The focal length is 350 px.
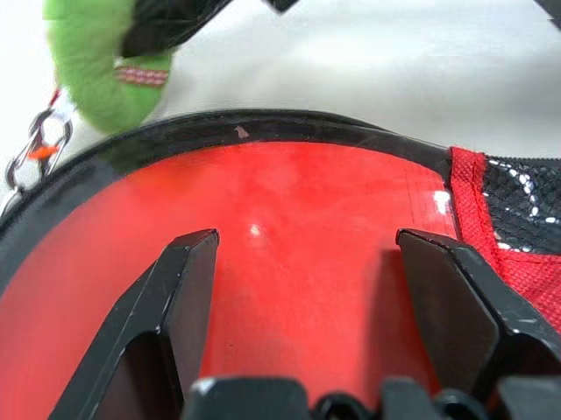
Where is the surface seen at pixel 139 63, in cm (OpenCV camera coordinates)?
(-5.7, -6.2, 14.0)

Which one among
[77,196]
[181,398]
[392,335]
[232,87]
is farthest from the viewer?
[232,87]

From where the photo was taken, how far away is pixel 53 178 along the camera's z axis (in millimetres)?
129

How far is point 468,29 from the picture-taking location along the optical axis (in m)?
0.24

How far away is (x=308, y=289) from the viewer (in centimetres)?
10.5

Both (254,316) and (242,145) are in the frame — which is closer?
(254,316)

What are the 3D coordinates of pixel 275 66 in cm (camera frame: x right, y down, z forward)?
(-0.2, -9.4, 21.9)

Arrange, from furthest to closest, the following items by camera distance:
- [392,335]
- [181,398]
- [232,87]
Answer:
1. [232,87]
2. [392,335]
3. [181,398]

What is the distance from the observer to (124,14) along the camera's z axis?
120 mm

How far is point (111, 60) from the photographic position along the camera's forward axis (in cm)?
13.2

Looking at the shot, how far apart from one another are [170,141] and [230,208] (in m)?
0.04

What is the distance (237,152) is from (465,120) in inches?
4.34

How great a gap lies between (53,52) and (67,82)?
1.2cm

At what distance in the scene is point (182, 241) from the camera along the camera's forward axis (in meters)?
0.09

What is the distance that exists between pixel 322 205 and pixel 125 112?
9.6cm

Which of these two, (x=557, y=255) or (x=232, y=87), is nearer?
(x=557, y=255)

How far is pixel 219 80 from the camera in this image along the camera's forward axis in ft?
0.69

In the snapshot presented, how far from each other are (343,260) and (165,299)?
6.2 cm

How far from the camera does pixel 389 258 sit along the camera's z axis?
108mm

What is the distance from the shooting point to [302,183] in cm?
13.4

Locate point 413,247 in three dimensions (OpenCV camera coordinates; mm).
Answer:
(36, 9, 93)

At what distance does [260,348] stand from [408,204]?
0.230 ft

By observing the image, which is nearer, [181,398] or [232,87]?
[181,398]
